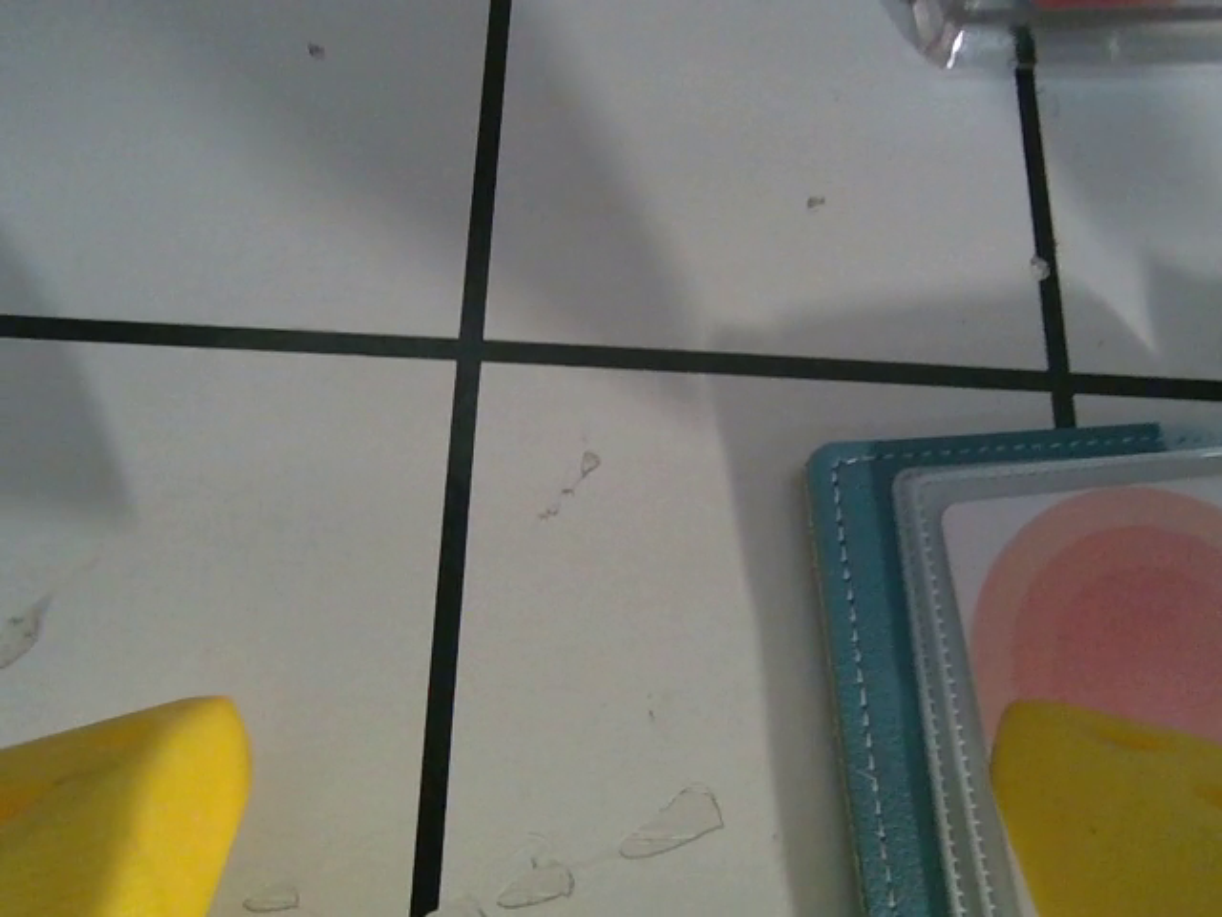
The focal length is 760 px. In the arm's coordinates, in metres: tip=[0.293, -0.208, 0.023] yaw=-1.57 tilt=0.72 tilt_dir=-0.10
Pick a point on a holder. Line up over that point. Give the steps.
Holder: at (860, 631)
Spot straight below the gripper: (607, 726)
Gap right in the picture ≈ 0.037 m
Gap up in the picture ≈ 0.013 m
Picture right, in the arm's axes = (cos(yaw), sin(yaw)) = (cos(-1.57), sin(-1.57)) = (0.001, -1.000)
Picture up, in the arm's axes = (-sin(yaw), cos(yaw)) = (1.000, 0.001)
Move = gap right × picture right + gap up × picture up = 0.037 × (0.001, -1.000) + 0.013 × (1.000, 0.001) = (0.013, -0.037) m
New position = tip + move = (0.293, -0.208) + (0.013, -0.037) = (0.306, -0.245) m
Length of the move = √(0.013² + (-0.037)²) = 0.039 m
Lined up before the move (within 0.02 m)? 0.039 ≥ 0.02, so no
